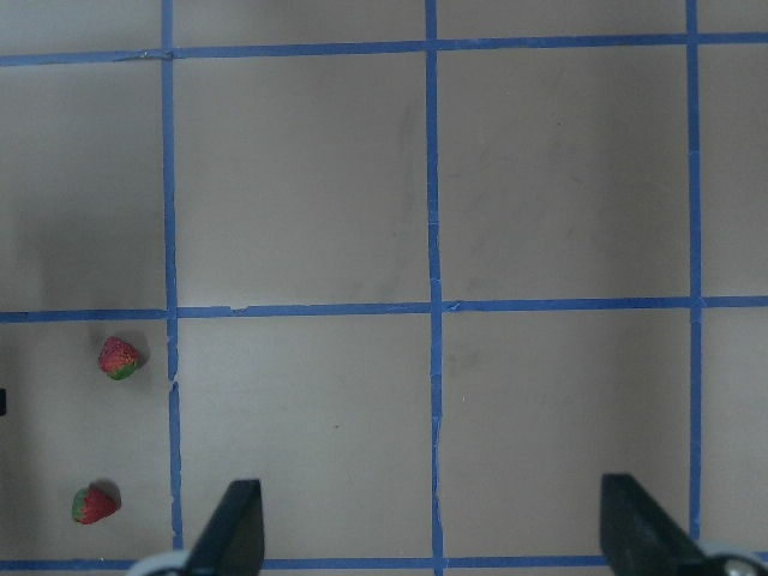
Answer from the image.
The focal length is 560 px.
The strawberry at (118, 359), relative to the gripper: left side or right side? left
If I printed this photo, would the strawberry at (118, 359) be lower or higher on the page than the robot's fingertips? higher
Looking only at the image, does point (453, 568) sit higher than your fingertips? no
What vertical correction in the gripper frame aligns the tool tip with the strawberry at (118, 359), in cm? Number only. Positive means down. 3.7
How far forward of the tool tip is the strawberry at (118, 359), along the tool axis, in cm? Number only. 32.2
